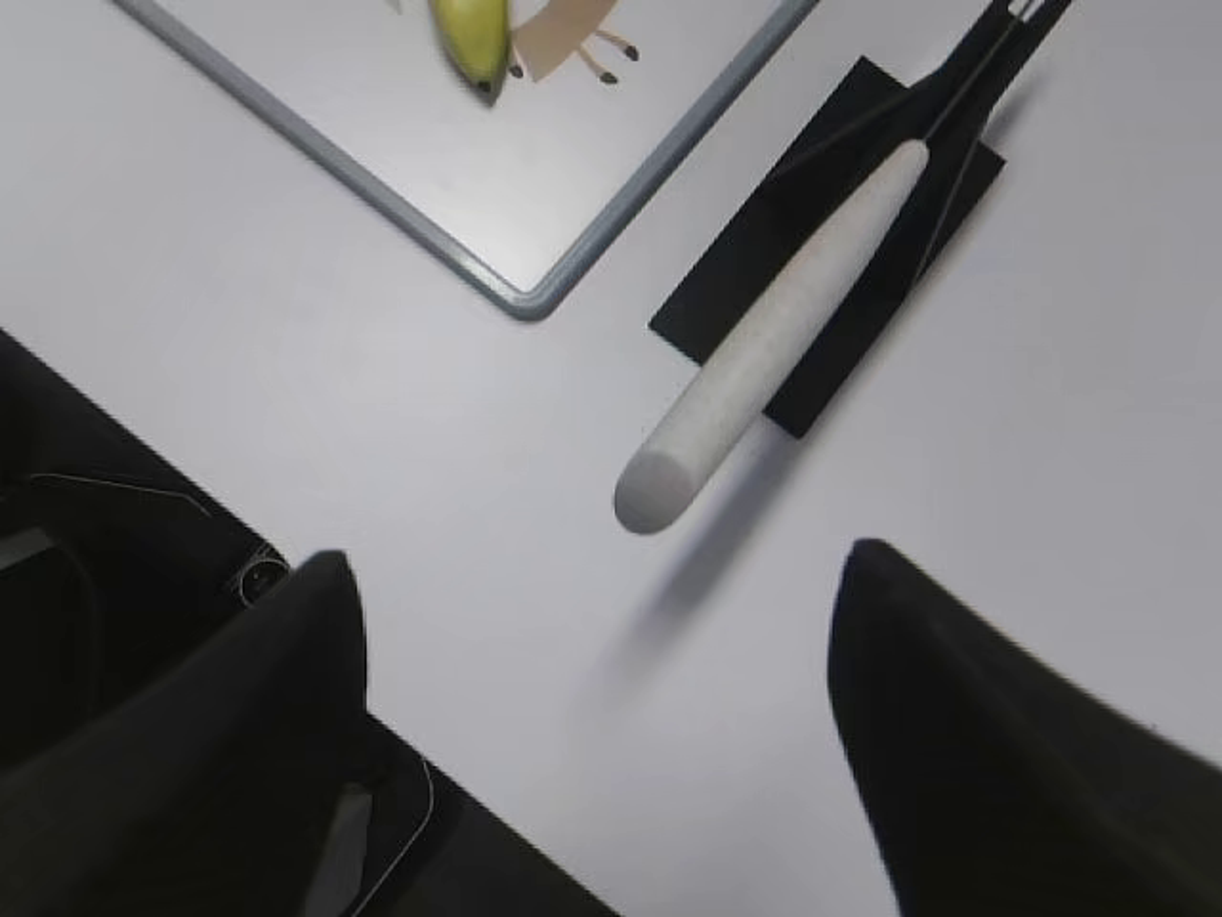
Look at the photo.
Query: Can you tell me which is farther away, the handle or the banana? Reply in plain English.
Result: Given the handle and the banana, the farther one from the lens is the banana.
Query: real length of the handle? Reply in plain English.
Result: At full length, the handle measures close to 131 mm.
Query: Set the gripper width for the handle: how wide is it? Reply in plain English.
Result: To grasp the handle, the gripper must open about 18 mm.
